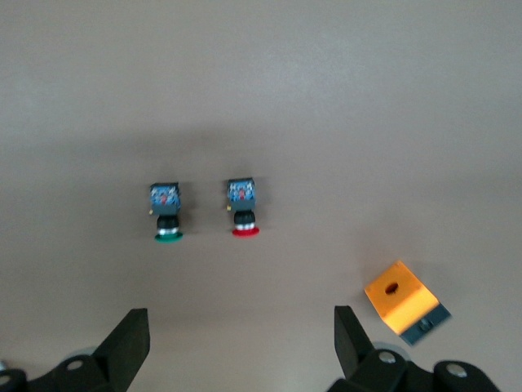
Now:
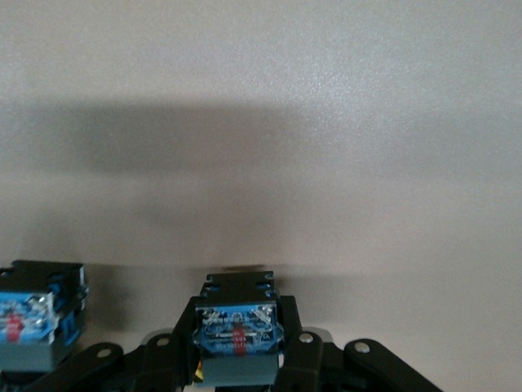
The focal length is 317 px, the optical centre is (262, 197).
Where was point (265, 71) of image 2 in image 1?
[235, 107]
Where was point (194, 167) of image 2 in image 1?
[215, 141]
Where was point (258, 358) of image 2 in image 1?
[243, 200]
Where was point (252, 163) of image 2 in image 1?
[235, 138]
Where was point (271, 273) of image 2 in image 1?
[246, 177]
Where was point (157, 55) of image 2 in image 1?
[200, 106]
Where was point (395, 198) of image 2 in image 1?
[287, 145]
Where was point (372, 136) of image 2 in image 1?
[274, 124]
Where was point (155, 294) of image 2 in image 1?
[205, 191]
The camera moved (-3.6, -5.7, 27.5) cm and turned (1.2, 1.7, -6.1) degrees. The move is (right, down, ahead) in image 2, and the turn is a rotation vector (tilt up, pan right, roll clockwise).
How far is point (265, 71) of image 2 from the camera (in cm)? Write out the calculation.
Same point in image 1: (235, 107)
Lens distortion: small
Without the rotation = (235, 107) rotated by (-1.2, -1.7, 6.1) degrees = (235, 111)
Parallax in y = 111 − 71 = 40 px
Pixels from centre = 111 − 197 = -86 px
Depth = (focal length × move down − pixels from centre × move ahead) / parallax = (317 × (-5.7) − (-86) × 27.5) / 40 = (-1806.9 − (-2365)) / 40 = 558.1 / 40 = 14.0 cm
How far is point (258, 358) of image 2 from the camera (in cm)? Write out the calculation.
Same point in image 1: (243, 200)
Lens distortion: small
Without the rotation = (243, 200) rotated by (-1.2, -1.7, 6.1) degrees = (233, 204)
Parallax in y = 204 − 358 = -154 px
Pixels from centre = 204 − 197 = 7 px
Depth = (focal length × move down − pixels from centre × move ahead) / parallax = (317 × (-5.7) − 7 × 27.5) / (-154) = (-1806.9 − 192.5) / (-154) = -1999.4 / (-154) = 13.0 cm
